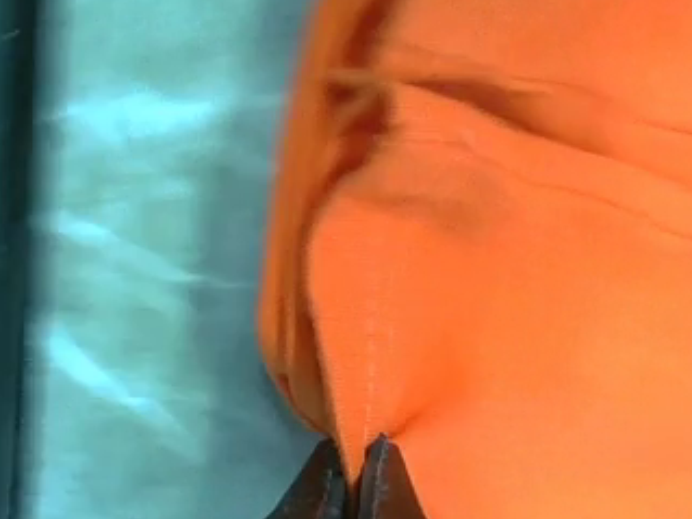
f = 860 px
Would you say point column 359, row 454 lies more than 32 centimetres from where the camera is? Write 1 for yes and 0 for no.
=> 0
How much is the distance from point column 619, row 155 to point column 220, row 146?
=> 7.7 centimetres
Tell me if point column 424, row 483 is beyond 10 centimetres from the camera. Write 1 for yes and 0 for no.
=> 1
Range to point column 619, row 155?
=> 16.8 centimetres
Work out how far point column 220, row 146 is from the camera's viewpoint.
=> 15.9 centimetres
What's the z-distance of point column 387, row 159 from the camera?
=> 16.1 centimetres
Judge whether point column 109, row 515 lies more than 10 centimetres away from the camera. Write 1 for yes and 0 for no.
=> 1
